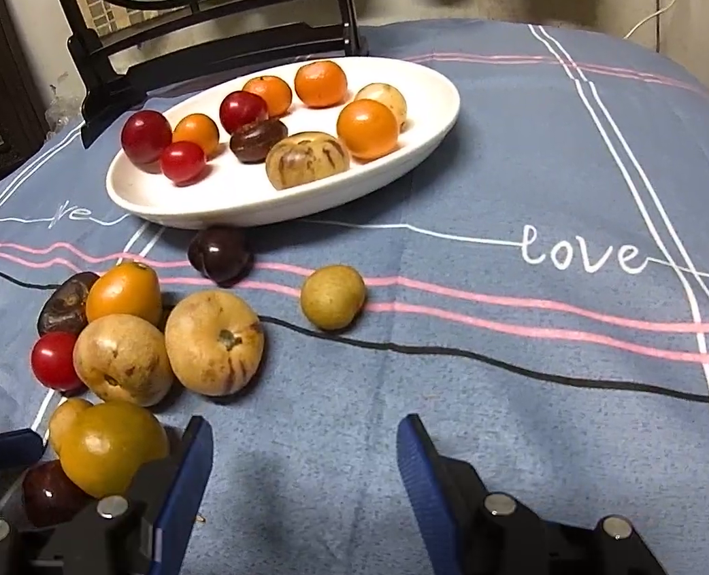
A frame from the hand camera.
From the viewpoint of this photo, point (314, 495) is 12.7 cm away.
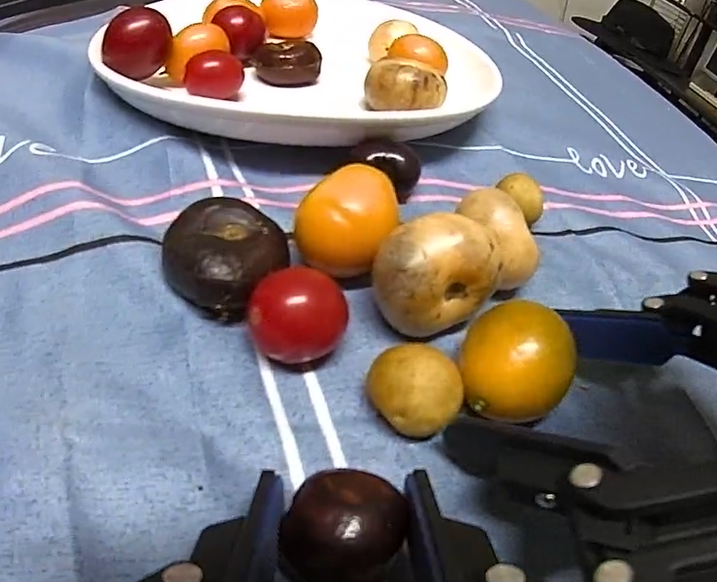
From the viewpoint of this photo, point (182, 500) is 11.8 cm away.
